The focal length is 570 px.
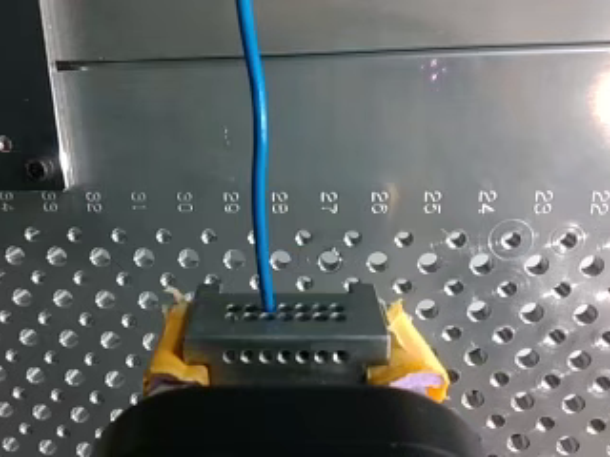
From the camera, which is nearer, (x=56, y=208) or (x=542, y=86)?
(x=542, y=86)

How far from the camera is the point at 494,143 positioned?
218mm

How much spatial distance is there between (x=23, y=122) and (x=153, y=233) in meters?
0.068

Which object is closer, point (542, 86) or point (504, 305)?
point (542, 86)

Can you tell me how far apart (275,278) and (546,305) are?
0.355 feet

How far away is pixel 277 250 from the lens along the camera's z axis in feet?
0.779

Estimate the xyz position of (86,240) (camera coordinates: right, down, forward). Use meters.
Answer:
(-0.095, 0.005, 0.245)

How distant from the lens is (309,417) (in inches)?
3.05

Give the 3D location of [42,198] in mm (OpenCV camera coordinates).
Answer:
(-112, -13, 242)

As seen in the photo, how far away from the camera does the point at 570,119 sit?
21.3cm

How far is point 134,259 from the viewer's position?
0.245m

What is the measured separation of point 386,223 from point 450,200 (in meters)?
0.026

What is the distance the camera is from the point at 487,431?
0.818 ft

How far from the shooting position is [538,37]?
0.207 m

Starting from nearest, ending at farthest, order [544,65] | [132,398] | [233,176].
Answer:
1. [544,65]
2. [233,176]
3. [132,398]

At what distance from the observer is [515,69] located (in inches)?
8.28

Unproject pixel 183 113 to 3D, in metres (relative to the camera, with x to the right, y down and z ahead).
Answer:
(-0.048, -0.046, 0.226)

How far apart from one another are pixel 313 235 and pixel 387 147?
45 millimetres

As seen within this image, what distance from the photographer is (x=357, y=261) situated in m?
0.235

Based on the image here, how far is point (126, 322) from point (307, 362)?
163 mm

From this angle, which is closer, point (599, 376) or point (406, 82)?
point (406, 82)

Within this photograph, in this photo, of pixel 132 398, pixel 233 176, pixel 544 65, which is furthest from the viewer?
pixel 132 398

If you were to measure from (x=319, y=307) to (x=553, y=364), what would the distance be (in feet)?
0.509
